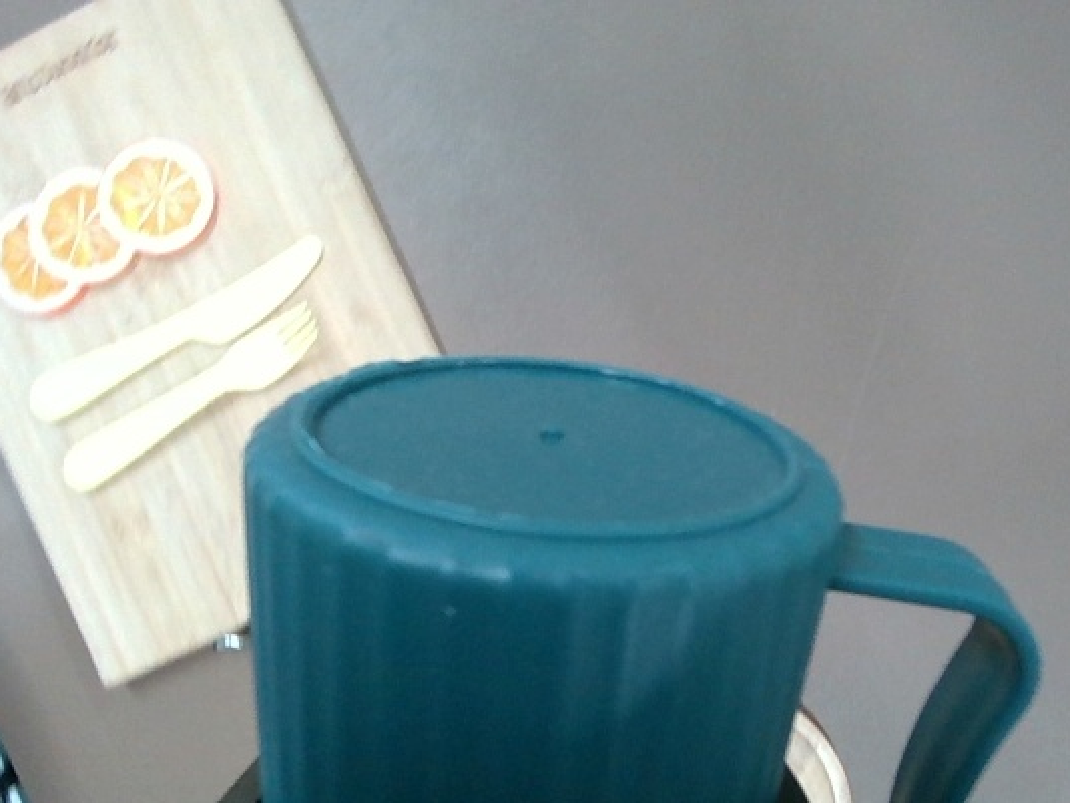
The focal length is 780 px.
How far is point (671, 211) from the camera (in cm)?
39.7
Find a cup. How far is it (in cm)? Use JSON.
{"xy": [541, 581], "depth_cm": 7.4}
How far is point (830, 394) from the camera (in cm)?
39.4
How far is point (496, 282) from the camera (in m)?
0.407
